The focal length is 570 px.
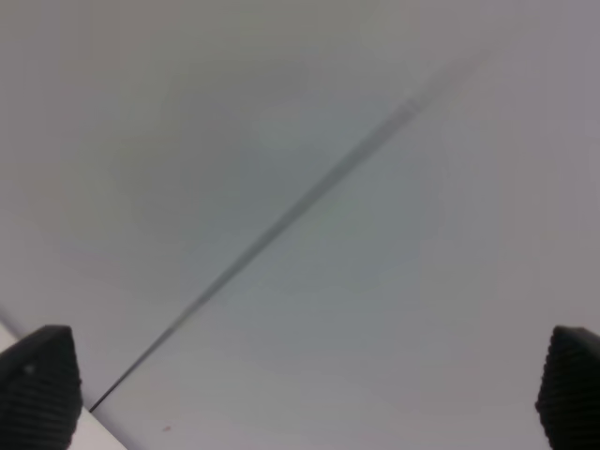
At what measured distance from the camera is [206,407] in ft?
1.917

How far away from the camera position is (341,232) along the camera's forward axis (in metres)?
0.469

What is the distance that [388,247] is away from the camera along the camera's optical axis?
0.462 m

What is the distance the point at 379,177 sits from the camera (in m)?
0.442

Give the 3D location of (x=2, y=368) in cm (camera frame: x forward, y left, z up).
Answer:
(9.5, 4.9, -2.4)

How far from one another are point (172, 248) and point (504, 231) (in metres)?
0.286

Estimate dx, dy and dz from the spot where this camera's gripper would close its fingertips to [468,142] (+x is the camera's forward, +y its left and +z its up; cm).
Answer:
(29.3, -11.7, 9.0)

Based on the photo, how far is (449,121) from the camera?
41.2cm

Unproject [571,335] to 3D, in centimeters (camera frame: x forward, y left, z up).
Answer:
(11.4, -5.3, -2.2)

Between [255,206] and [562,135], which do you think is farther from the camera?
[255,206]

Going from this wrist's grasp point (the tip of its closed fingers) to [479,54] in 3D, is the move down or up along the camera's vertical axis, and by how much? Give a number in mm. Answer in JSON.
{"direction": "up", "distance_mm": 146}

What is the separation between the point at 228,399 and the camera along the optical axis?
572mm

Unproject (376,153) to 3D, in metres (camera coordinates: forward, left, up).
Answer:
(0.436, -0.057, 0.055)

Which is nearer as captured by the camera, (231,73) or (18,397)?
(18,397)

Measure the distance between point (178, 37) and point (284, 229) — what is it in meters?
0.174

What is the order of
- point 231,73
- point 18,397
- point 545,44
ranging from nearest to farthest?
point 18,397 → point 545,44 → point 231,73

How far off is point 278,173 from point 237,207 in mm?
50

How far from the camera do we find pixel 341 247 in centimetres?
47.4

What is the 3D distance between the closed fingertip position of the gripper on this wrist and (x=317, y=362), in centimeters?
41.4

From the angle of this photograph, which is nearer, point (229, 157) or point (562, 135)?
point (562, 135)

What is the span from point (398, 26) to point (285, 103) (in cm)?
10.1

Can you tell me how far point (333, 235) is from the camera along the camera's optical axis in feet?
1.549

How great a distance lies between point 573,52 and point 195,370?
42.9 centimetres

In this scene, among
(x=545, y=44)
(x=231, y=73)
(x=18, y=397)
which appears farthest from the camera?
(x=231, y=73)

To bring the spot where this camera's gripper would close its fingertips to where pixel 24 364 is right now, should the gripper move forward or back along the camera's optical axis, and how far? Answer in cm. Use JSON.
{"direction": "back", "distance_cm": 2.3}

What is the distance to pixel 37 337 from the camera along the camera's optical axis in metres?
0.108

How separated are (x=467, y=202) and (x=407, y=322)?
0.384 ft
